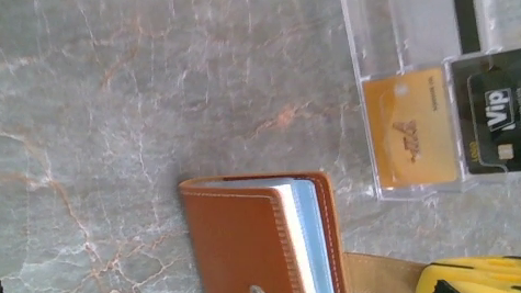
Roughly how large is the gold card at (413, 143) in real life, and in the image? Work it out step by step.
Physical size ≈ 8.5 cm
Edges: (401, 74), (420, 183)
Size in the image = √((420 − 401)² + (183 − 74)²) = 111 px
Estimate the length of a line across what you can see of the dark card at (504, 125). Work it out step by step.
Physical size ≈ 8.9 cm
Edges: (495, 54), (511, 170)
Size in the image = √((511 − 495)² + (170 − 54)²) = 117 px
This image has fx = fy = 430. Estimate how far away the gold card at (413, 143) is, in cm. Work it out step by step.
Distance from the camera = focal length × physical size / size in the image = 430 × 8.5 / 111 = 32.9 cm
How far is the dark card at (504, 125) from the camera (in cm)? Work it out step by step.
Distance from the camera = focal length × physical size / size in the image = 430 × 8.9 / 117 = 32.7 cm
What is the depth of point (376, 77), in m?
0.334
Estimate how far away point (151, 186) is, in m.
0.225
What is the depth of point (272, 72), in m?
0.280
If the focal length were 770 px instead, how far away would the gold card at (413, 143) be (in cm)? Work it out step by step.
Distance from the camera = focal length × physical size / size in the image = 770 × 8.5 / 111 = 59.0 cm
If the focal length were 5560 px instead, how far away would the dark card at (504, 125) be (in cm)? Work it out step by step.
Distance from the camera = focal length × physical size / size in the image = 5560 × 8.9 / 117 = 422.9 cm
